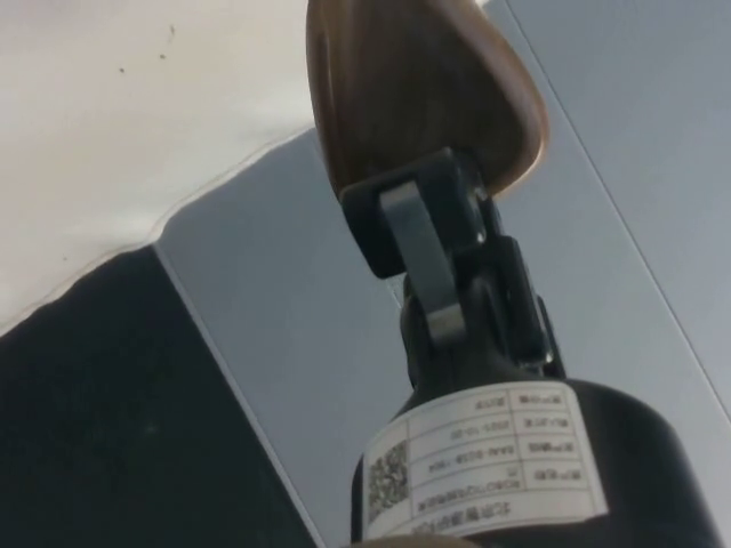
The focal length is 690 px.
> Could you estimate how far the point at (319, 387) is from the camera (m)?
Roughly 1.230 meters.
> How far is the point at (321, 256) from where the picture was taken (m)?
Roughly 1.172 meters.
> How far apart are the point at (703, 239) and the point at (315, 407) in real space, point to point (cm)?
About 68.3 centimeters.
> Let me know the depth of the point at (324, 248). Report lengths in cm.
I'd say 116.7 centimeters.
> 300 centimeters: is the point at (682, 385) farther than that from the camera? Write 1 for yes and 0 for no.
0
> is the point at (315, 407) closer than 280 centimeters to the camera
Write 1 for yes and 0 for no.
1
